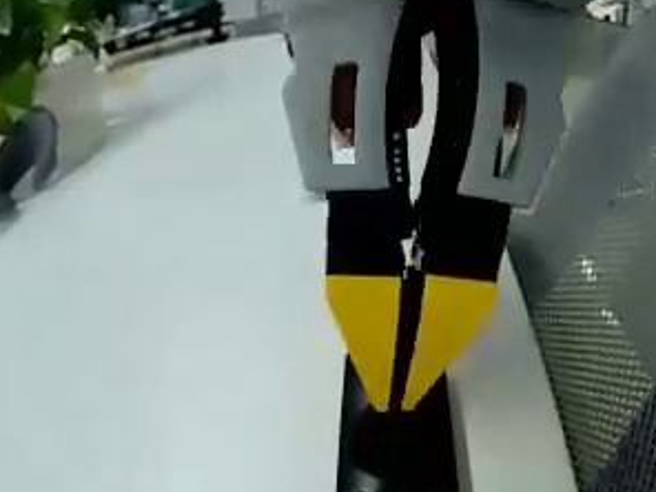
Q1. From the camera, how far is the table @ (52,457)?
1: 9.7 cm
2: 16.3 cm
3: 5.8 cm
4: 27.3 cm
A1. 2

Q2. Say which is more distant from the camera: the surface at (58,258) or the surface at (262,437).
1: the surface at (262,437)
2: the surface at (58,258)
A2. 2

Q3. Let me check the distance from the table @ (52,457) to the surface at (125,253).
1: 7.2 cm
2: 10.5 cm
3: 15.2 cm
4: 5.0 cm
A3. 3

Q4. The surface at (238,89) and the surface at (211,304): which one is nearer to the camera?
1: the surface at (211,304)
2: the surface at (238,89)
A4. 1

